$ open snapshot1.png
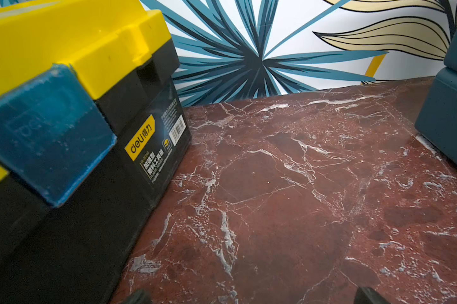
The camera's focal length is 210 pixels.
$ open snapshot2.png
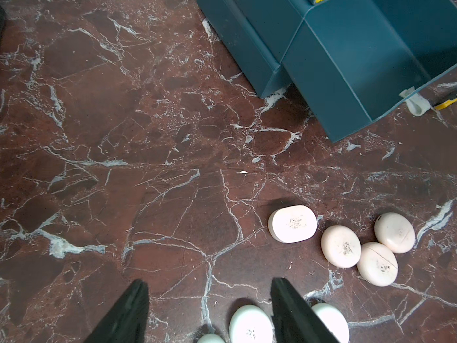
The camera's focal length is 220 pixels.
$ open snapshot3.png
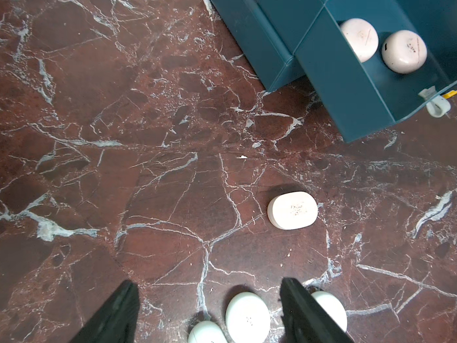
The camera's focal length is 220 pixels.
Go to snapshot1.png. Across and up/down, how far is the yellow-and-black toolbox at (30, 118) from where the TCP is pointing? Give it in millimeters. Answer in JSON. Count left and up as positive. {"left_mm": 121, "up_mm": 62}
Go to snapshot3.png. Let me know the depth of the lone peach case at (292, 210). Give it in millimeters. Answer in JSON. {"value_mm": 265}
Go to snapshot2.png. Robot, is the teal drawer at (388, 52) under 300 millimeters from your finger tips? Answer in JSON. {"value": false}
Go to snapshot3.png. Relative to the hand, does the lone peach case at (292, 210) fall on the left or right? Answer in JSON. {"value": "right"}
